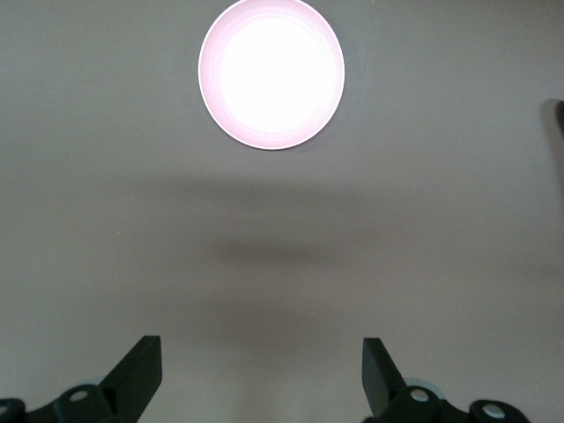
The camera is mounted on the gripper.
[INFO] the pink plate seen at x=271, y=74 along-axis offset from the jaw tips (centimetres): 33.6
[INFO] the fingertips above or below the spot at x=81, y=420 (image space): above
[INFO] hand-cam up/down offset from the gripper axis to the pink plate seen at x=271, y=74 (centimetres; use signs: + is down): -23.2
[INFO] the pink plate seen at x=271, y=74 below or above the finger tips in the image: above
